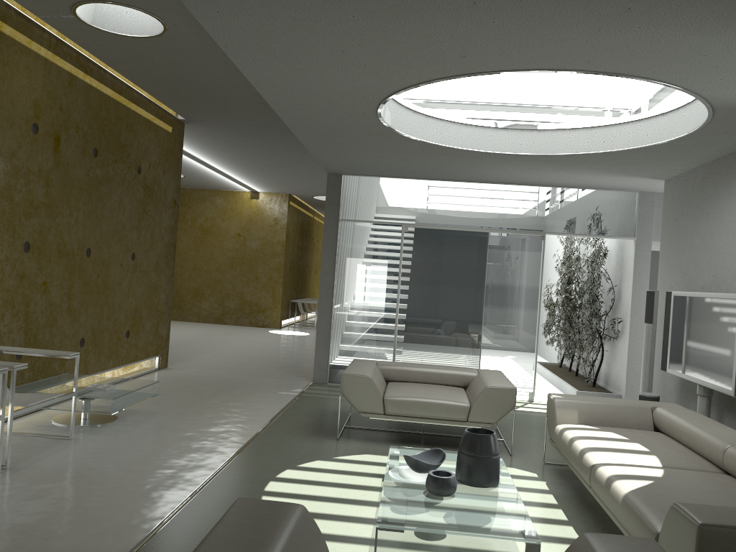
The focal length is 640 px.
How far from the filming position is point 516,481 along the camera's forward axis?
4598 millimetres

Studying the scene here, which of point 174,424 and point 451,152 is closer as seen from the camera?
point 174,424

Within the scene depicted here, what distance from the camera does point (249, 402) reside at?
6.72 m

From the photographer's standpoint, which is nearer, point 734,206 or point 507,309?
point 734,206

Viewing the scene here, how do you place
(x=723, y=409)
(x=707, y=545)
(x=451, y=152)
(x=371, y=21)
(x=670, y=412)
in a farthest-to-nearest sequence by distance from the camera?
(x=451, y=152)
(x=723, y=409)
(x=670, y=412)
(x=371, y=21)
(x=707, y=545)

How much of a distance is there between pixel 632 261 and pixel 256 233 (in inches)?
383

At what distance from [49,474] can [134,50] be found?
372cm

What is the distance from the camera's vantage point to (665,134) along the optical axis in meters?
5.28

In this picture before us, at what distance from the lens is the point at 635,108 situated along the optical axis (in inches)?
211

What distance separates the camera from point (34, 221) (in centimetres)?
544

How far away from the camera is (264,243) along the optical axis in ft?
50.9

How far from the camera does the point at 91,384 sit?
556 cm

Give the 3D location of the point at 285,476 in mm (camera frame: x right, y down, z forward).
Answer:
(-563, 1371, 4364)

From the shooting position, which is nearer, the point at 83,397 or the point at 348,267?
the point at 83,397

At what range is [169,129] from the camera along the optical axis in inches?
320

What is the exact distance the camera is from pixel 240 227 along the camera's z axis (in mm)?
15585

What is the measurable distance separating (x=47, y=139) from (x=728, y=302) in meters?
5.79

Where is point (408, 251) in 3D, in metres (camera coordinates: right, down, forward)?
(0.51, -0.31, 8.08)

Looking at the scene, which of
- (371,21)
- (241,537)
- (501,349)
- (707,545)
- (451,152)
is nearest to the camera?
(241,537)

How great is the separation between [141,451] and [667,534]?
357 centimetres

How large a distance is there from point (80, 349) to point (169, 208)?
100 inches

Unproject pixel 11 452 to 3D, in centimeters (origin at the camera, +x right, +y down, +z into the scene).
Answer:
(-249, 124, 447)

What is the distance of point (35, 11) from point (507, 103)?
3877mm
